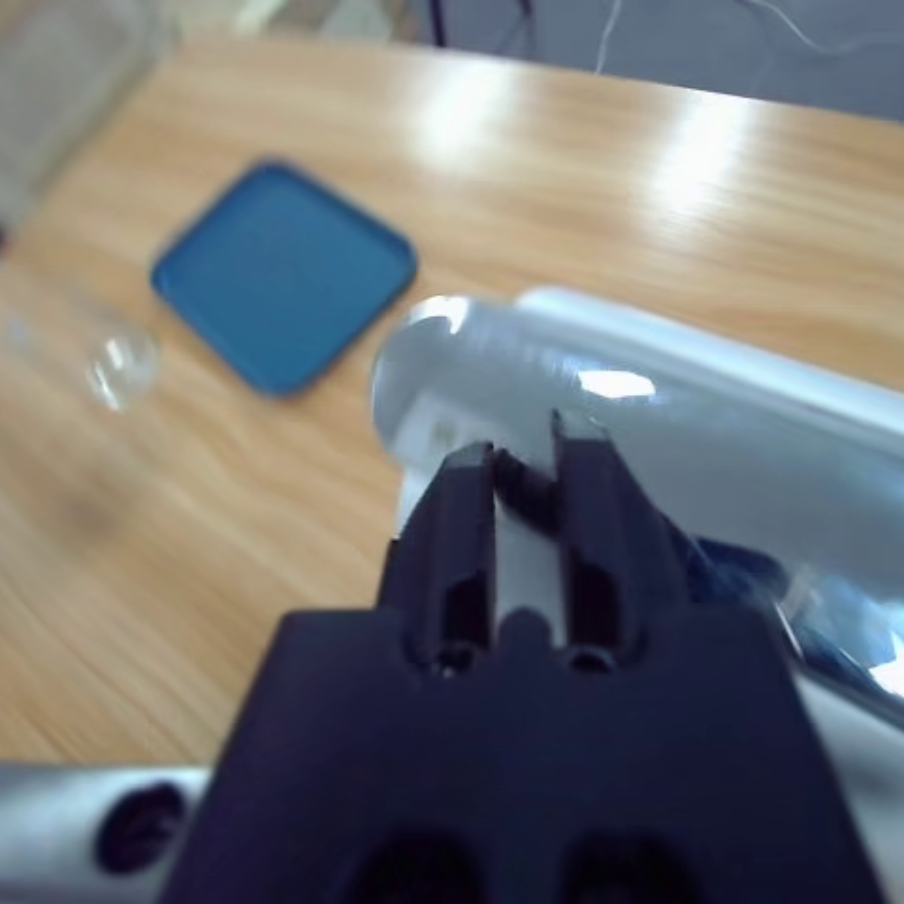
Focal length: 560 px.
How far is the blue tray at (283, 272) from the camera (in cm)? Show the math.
Actual size ≈ 16.6 cm
Opposite edges: (210, 343), (350, 203)
Apparent size = √((350 - 210)² + (343 - 203)²) = 198 px
Distance from the camera = focal length · actual size / apparent size = 560 · 16.6 / 198 = 46.9 cm
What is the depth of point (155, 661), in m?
0.37
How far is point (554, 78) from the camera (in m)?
0.48
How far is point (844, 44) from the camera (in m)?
1.39
